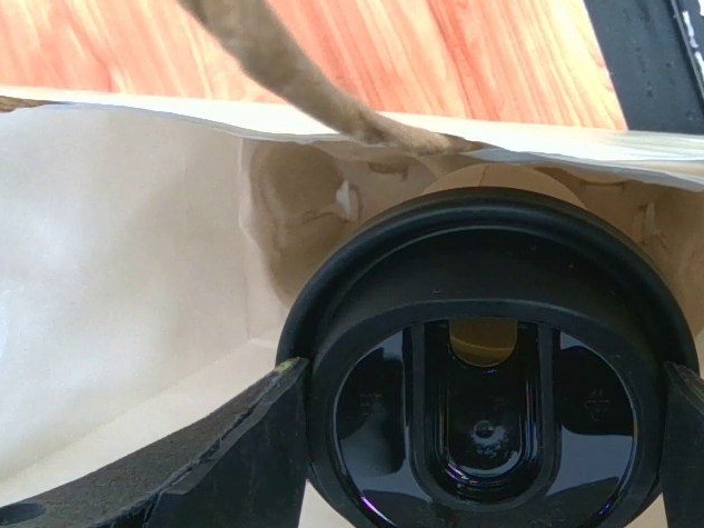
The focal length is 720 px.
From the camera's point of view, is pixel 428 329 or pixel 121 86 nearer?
pixel 428 329

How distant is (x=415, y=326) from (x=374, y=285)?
1.1 centimetres

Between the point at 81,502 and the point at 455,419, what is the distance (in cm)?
7.6

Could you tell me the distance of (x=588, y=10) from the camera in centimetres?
33.0

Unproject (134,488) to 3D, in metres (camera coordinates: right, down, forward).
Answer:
(-0.025, 0.026, 0.089)

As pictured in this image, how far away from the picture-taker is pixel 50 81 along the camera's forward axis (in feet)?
1.449

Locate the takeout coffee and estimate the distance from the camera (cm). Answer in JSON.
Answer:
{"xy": [489, 390], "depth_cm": 13.9}

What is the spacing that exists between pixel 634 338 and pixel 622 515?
0.119ft

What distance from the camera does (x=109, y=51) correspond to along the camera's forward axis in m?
0.424

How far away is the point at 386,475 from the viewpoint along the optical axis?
142 mm

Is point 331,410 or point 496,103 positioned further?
point 496,103

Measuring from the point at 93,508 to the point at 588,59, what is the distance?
1.023 feet

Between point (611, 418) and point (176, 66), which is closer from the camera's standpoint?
point (611, 418)

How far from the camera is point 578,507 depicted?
0.135m

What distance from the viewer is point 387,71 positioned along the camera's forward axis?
0.370m

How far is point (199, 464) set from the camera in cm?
9.6

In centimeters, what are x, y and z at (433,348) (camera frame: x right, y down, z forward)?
(1.6, 1.6, 13.8)

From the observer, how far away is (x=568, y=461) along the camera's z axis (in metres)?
0.133
